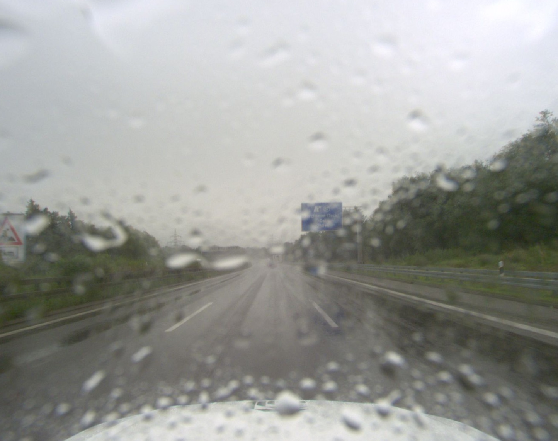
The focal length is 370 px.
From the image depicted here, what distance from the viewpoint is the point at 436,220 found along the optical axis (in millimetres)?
50753

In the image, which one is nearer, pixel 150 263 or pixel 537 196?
pixel 150 263

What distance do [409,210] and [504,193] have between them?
2556 cm

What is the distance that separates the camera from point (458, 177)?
5236 centimetres

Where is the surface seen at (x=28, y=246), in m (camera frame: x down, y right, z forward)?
(0.85, -8.31, 12.16)

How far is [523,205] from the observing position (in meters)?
38.2

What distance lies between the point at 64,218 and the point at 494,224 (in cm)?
3552

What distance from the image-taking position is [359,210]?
163 ft

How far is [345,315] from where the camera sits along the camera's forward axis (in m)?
48.9

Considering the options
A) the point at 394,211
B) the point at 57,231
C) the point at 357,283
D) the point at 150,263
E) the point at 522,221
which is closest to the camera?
the point at 57,231

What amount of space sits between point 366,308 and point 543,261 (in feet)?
99.7

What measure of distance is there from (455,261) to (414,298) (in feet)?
57.9

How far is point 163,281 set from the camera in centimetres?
2440

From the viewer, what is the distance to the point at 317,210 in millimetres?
50251

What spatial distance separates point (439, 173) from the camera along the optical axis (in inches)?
2271

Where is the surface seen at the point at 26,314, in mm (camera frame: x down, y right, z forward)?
(2792, -7564, 10806)

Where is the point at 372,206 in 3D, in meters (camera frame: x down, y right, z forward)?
(-1.66, 11.99, 49.33)

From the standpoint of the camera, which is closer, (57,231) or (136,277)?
(57,231)

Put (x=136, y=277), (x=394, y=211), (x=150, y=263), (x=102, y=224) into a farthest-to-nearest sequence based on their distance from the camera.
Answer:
(x=394, y=211) → (x=150, y=263) → (x=136, y=277) → (x=102, y=224)

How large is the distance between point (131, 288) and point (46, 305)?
23.0 ft

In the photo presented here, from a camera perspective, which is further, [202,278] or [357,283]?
[357,283]

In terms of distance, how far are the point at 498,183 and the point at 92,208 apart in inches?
1274

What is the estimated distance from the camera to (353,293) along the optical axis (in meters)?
48.7
